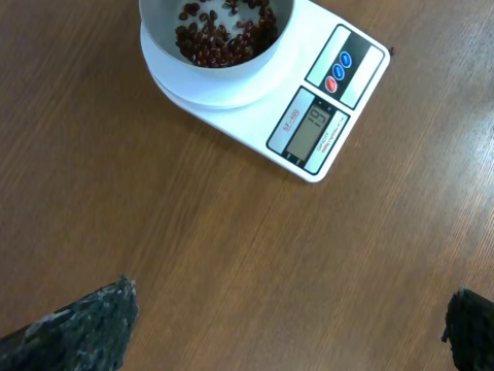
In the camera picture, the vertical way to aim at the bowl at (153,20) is up.
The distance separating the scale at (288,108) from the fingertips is 0.242 metres.
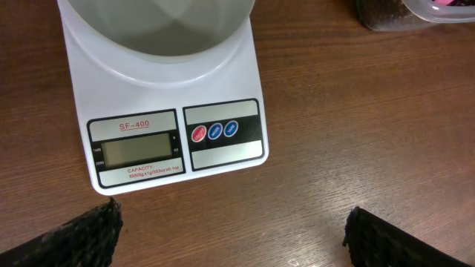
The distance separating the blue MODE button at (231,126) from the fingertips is 0.128 metres.
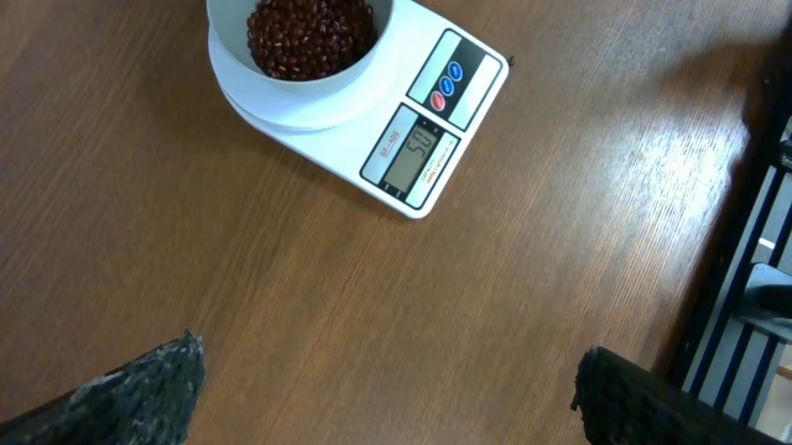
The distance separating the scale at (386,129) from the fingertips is 0.242 metres.
